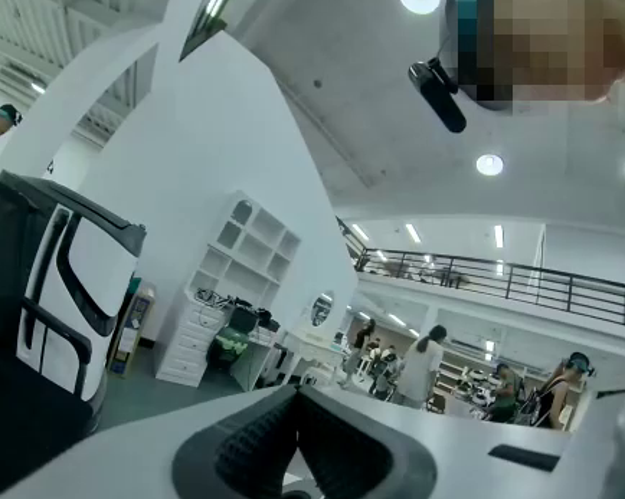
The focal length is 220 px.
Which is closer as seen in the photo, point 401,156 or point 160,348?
point 160,348

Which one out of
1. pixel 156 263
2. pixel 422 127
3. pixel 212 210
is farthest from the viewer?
pixel 422 127

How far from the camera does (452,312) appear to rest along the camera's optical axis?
3.945 meters

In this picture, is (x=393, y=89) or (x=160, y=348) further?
(x=393, y=89)

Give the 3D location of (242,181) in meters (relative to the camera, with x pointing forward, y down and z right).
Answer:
(2.276, -0.754, -0.747)

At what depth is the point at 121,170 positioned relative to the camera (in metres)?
1.510

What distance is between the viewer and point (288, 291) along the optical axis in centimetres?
275.8

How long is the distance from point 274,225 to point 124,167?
5.301 feet

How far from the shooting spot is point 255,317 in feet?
5.972

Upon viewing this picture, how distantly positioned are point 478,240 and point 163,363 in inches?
311.72

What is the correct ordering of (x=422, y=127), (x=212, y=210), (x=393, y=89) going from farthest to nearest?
(x=422, y=127), (x=393, y=89), (x=212, y=210)

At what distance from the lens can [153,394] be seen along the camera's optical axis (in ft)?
3.560

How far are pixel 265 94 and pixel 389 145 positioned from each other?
13.942 ft

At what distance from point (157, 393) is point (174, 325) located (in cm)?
55.4

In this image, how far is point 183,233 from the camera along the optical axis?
6.263 ft

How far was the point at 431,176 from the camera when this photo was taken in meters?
5.794

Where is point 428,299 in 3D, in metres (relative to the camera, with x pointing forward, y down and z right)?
(4.365, 1.033, 2.532)

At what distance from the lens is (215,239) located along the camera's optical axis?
1939 millimetres

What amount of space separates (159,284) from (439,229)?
23.350 ft

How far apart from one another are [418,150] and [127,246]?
6318 millimetres

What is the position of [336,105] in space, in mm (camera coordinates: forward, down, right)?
(5178, -3708, 651)

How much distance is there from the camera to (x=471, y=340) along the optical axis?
5.111m

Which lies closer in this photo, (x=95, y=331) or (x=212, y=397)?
(x=95, y=331)
